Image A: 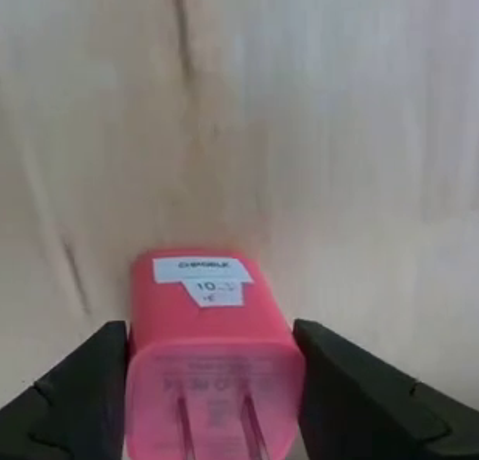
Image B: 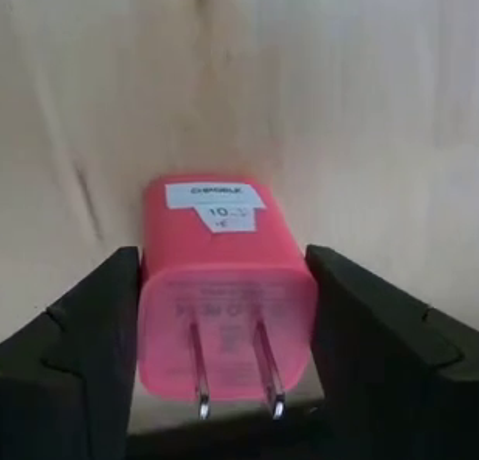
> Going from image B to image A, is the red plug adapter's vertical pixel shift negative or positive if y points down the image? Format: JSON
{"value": "positive"}
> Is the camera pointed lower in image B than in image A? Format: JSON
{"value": "yes"}
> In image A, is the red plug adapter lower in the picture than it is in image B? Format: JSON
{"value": "yes"}
